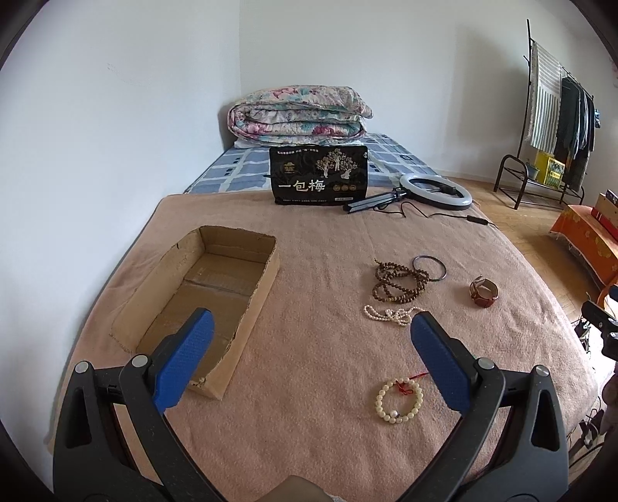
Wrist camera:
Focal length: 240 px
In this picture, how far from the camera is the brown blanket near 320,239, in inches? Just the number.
19.0
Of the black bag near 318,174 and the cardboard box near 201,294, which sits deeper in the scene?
black bag
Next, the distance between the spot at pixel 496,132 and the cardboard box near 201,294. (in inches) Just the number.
96.3
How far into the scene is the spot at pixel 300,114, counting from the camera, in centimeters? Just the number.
108.5
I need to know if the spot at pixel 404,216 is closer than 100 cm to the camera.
yes
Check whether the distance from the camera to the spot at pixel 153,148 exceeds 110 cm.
no
